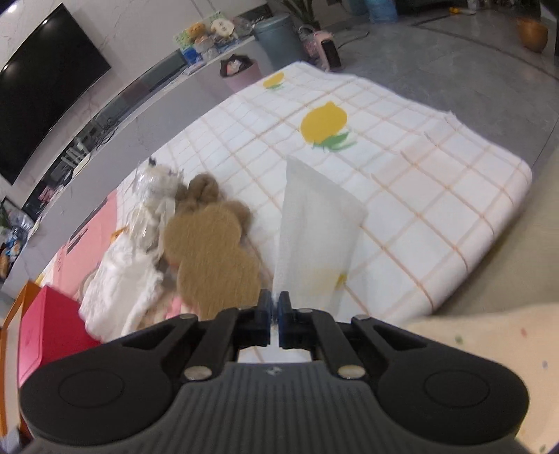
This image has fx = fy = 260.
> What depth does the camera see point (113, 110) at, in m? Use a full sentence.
The z-distance from the camera to point (113, 110) is 1.44 m.
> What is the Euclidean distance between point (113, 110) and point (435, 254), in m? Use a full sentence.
Measured in 3D, the distance from point (113, 110) to point (435, 254) is 2.01 m.
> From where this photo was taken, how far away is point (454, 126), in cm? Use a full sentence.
The distance from the camera to point (454, 126) is 26 cm.
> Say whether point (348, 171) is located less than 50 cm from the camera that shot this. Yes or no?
yes
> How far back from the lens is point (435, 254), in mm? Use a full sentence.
Point (435, 254) sits 199 mm from the camera.
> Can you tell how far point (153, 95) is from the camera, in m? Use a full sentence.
Measured from the camera, point (153, 95) is 1.48 m away.
